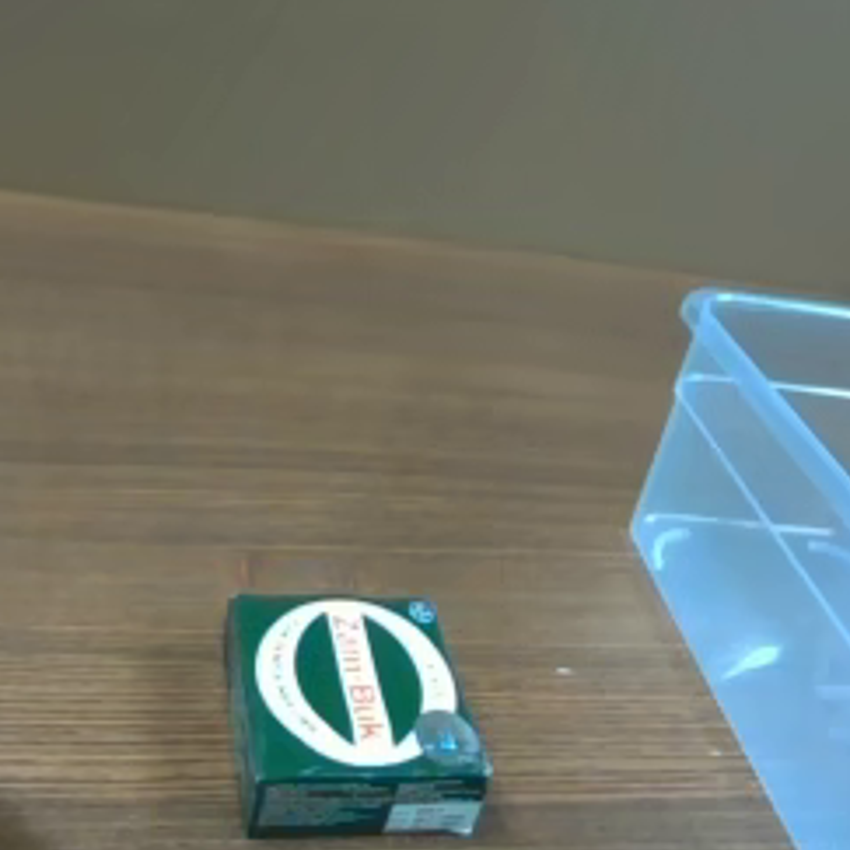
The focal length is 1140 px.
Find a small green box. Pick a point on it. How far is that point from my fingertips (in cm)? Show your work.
Where the fingertips would meet: pixel (320, 754), depth ≈ 9.5 cm
Small green box: pixel (362, 753), depth ≈ 28.8 cm
Ahead = object depth - fingertip depth = 28.8 - 9.5 = 19.3 cm
Right of the fingertips ≈ 0.8 cm
Down from the fingertips ≈ 6.8 cm
Total distance = √(ahead² + right² + down²) = √(19.3² + 0.8² + 6.8²) = 20.5 cm
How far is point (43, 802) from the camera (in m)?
0.284
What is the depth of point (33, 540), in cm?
36.8
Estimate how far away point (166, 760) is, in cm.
30.3
